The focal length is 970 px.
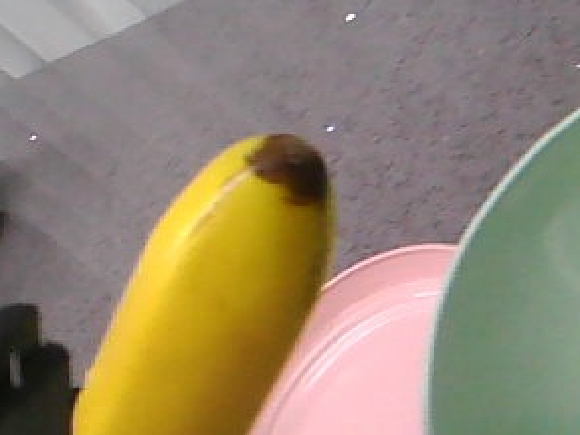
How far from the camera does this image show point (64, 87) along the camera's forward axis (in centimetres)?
108.3

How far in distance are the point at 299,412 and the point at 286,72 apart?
1.046 ft

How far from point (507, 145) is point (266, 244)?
34.7cm

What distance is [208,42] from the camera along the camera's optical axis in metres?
0.878

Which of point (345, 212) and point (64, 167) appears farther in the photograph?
point (64, 167)

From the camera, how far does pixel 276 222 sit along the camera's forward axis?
0.189m

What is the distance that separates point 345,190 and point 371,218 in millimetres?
39

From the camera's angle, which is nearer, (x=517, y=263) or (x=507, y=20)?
(x=517, y=263)

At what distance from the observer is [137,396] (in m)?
0.216

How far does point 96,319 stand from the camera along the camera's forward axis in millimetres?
713

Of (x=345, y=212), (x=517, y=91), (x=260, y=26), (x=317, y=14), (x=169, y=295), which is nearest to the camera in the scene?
(x=169, y=295)

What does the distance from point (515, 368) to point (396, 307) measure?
14.7 cm

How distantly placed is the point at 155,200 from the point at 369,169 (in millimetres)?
231

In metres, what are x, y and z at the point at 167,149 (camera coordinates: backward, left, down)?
(-0.802, 0.101, -0.056)

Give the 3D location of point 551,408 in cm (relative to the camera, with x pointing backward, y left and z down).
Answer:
(-33.8, -8.8, 6.3)

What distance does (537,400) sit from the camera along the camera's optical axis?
337 millimetres

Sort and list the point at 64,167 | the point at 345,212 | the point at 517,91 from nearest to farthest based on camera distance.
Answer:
the point at 517,91, the point at 345,212, the point at 64,167

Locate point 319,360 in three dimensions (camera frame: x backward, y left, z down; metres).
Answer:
(-0.503, -0.015, 0.071)

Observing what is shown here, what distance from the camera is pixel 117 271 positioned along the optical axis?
2.402 feet

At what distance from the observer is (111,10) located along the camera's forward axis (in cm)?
104.3

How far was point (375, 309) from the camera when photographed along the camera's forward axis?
49.1 cm

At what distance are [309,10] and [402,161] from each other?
24.9 cm

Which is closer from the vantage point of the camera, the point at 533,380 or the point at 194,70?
the point at 533,380
